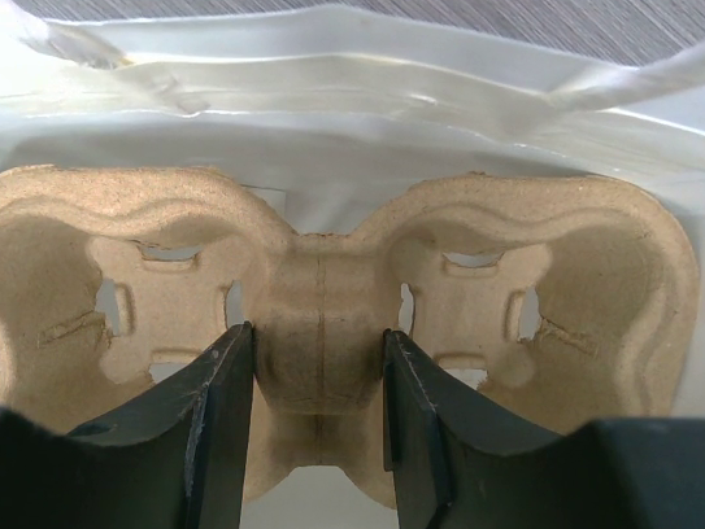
Along the viewing direction, how far away is the spot at pixel (500, 156) in centimetres?
=> ~34.1 centimetres
Tell me by how much the spot at pixel (420, 62) is farther from the camera than the spot at pixel (438, 507). Report lengths in centimetres.
=> ~25.6 centimetres
Which is nearer to us in this shot, the spot at pixel (40, 380) or the spot at pixel (98, 431)?
=> the spot at pixel (98, 431)
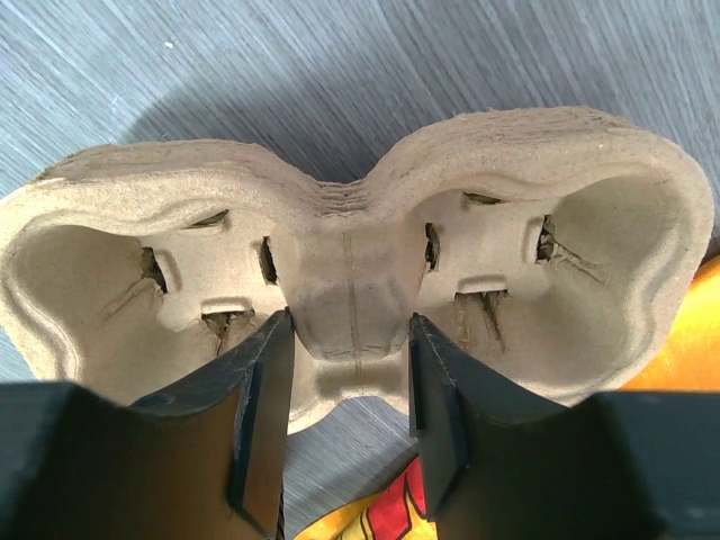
Along the viewing direction, how far away is the spot at pixel (392, 448) in centimetres?
=> ~28.2 centimetres
Which is nearer to us in this shot, the spot at pixel (611, 221) or the spot at pixel (102, 163)?
=> the spot at pixel (102, 163)
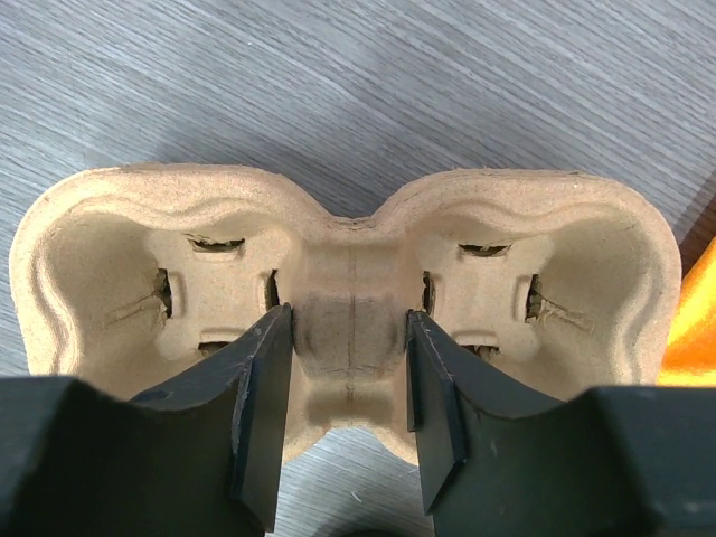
Along the viewing direction, how far away is the spot at pixel (388, 53) in centimetres?
=> ~18.4 centimetres
Which is nearer to us in this shot, the spot at pixel (132, 305) or the spot at pixel (102, 479)?
=> the spot at pixel (102, 479)
